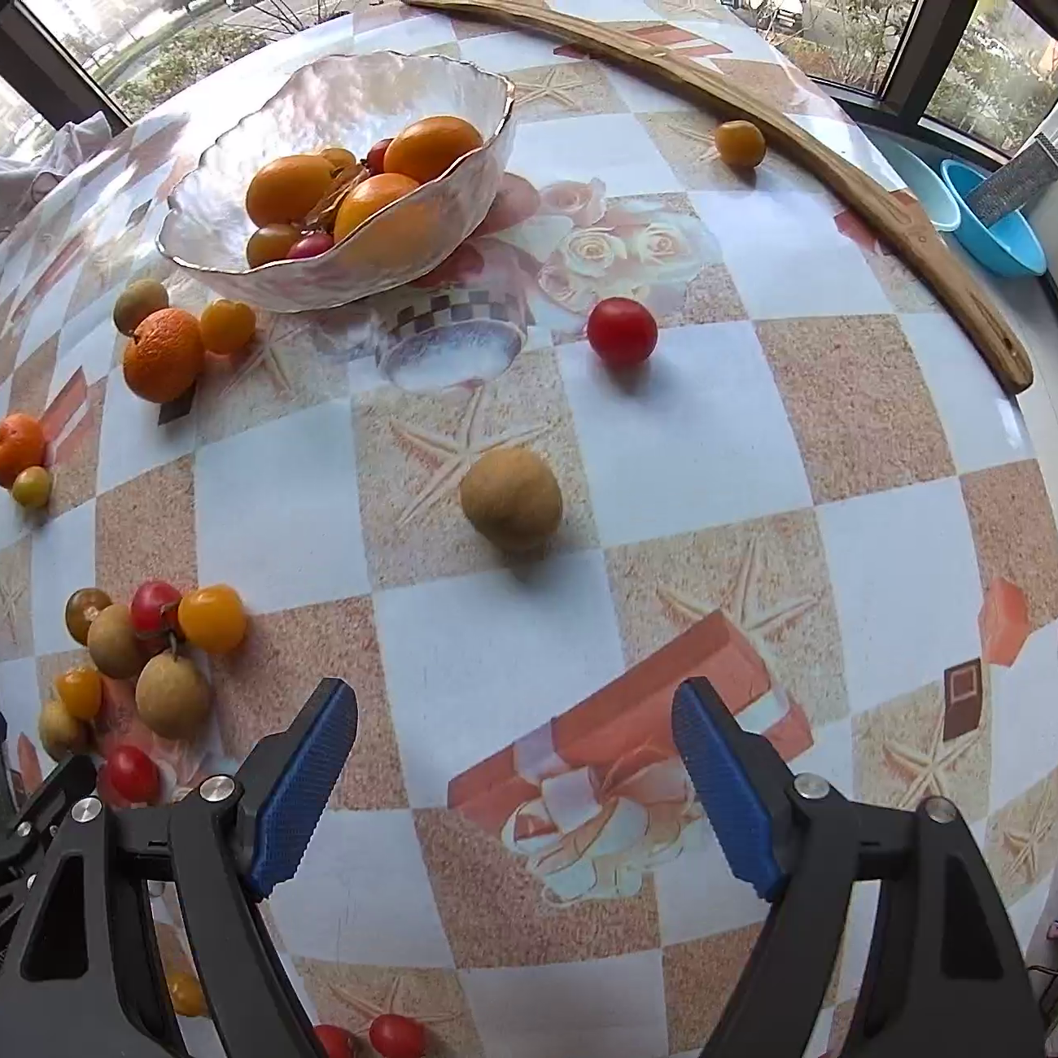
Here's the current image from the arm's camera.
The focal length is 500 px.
Q: Which side of the brown longan is the inner side, facing the wooden strip, in the image, left or right?
A: right
Q: Which side of the wooden strip needs a block so the brown longan can't slide sideways into it, right or left, from the camera's view?
A: left
Q: Which half of the photo should I crop off to keep the yellow tomato at column 226, row 325, left or right?
A: right
Q: Nudge the yellow tomato at column 226, row 325 a little leftward in the picture: are the red tomato at column 621, row 331 and the yellow tomato at column 226, row 325 then further apart or closer together?
A: further apart
Q: Turn the image upside down: which of the red tomato at column 621, row 331 or the brown longan would now appear lower?
A: the red tomato
